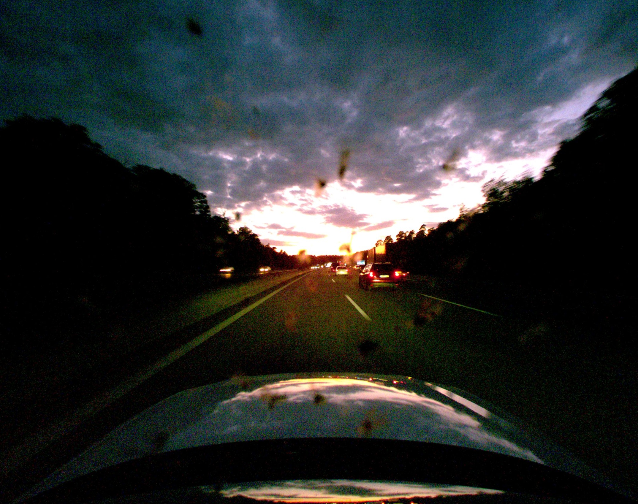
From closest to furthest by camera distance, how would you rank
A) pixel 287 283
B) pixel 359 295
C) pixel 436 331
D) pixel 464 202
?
pixel 436 331, pixel 359 295, pixel 287 283, pixel 464 202

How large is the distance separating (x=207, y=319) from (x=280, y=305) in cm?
340

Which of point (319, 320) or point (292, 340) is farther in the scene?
point (319, 320)

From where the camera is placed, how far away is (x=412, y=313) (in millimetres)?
8899

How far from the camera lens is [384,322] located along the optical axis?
25.0 ft

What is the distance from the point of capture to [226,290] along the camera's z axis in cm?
1116

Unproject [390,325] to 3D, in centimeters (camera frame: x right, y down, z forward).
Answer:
(179, 182, 716)

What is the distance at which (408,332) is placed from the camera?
6447 mm

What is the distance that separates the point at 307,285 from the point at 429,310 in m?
13.2

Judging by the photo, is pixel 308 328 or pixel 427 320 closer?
pixel 308 328

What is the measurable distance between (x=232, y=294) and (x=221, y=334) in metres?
5.58

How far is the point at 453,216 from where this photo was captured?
72396mm

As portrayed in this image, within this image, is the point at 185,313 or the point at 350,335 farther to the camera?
the point at 185,313

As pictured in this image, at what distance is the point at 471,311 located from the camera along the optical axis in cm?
927

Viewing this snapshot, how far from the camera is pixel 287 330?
678 cm

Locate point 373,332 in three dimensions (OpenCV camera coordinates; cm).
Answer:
(124, 180, 647)

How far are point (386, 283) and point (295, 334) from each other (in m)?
9.40

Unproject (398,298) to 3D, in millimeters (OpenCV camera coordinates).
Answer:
(3567, 2047, 12915)

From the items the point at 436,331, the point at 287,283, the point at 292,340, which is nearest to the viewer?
the point at 292,340

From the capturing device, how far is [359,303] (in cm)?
1148

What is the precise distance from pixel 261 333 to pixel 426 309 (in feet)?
19.3

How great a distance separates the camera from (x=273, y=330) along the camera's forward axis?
6767 mm

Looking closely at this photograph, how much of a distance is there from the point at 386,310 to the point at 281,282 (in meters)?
17.3
